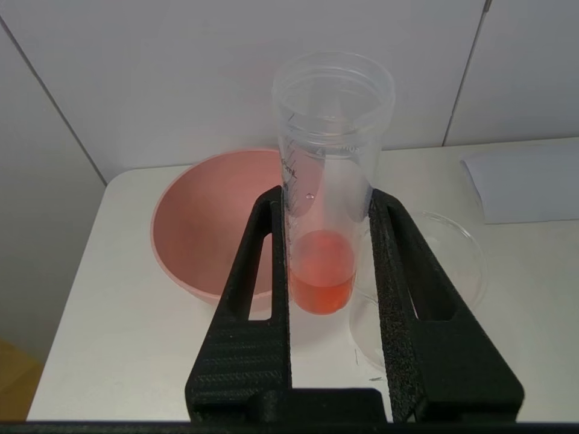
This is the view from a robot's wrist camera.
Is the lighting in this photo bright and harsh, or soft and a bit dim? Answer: soft and a bit dim
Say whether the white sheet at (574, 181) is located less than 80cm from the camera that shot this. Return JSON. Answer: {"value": true}
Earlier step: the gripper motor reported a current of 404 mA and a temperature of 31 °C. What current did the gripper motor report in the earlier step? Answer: 404 mA
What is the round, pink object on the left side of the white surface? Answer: a bowl
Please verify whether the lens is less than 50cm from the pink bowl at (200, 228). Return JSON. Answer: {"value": true}
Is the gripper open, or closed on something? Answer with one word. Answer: Closed
